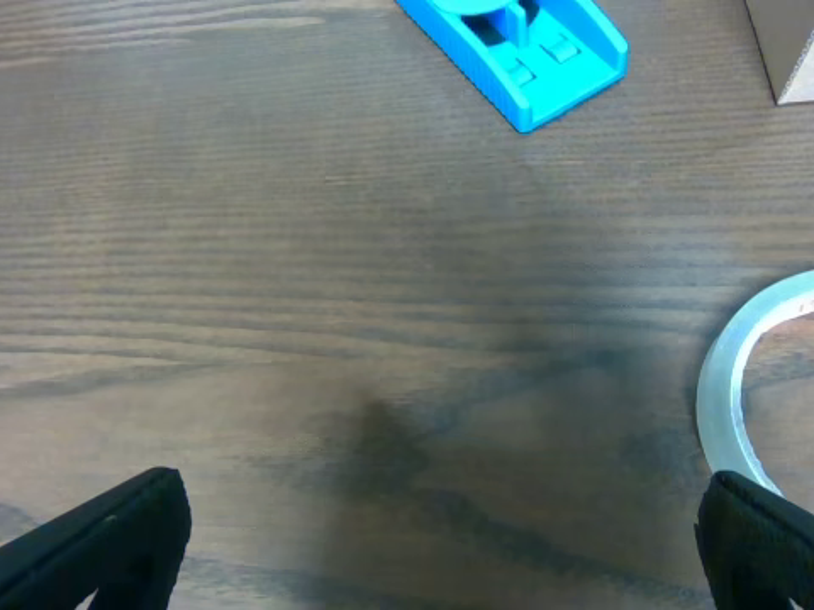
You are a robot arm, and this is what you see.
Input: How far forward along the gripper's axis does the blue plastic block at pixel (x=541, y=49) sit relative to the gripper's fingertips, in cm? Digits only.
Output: 18.0
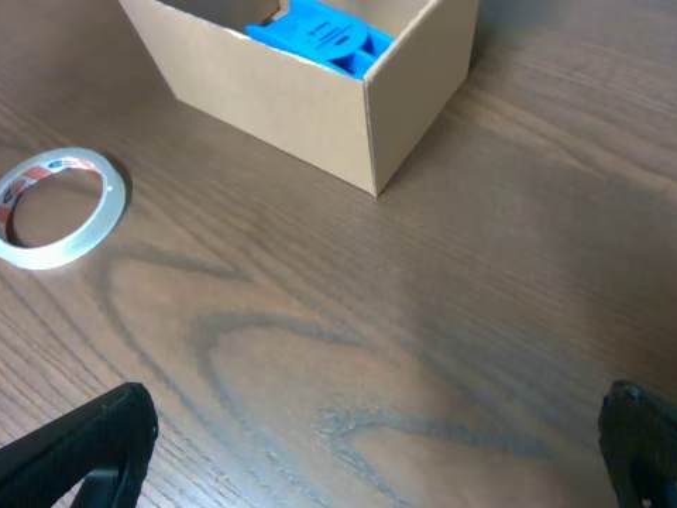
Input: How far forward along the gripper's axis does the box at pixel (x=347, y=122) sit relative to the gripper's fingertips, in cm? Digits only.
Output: 19.4
